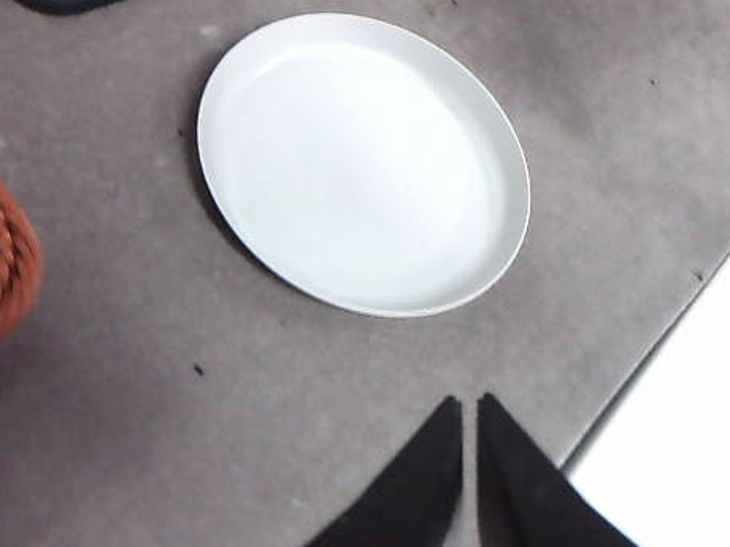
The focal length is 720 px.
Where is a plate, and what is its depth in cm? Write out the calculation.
Location: (365, 164)
Endpoints: (206, 86), (521, 243)
Size in pixels = sqrt((521 - 206)**2 + (243 - 86)**2) = 352 px
Actual size ~ 19.0 cm
Depth = focal length * actual size / size in pixels = 720 * 19.0 / 352 = 38.9 cm
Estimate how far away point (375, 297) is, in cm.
37.3
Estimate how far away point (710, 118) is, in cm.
57.3
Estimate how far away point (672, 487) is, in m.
0.406
